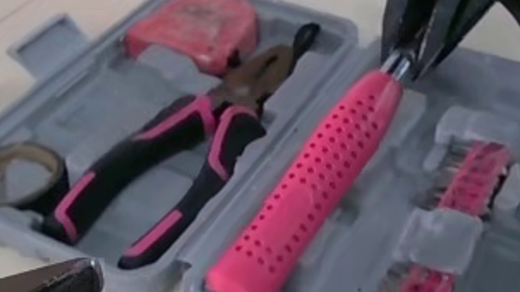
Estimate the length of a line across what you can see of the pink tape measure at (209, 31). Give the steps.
Real size ≈ 6.3 cm
Edge pixels: (144, 17), (256, 42)
Size in pixels = √((256 - 144)² + (42 - 17)²) = 115 px
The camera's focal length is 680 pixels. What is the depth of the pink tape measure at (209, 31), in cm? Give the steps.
Distance = focal length × real size / size in pixels = 680 × 6.3 / 115 = 37.3 cm
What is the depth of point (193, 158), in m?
0.303
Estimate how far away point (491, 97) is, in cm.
32.8
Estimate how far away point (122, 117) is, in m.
0.320
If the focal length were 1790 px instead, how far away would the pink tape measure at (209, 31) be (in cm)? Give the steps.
Distance = focal length × real size / size in pixels = 1790 × 6.3 / 115 = 98.1 cm
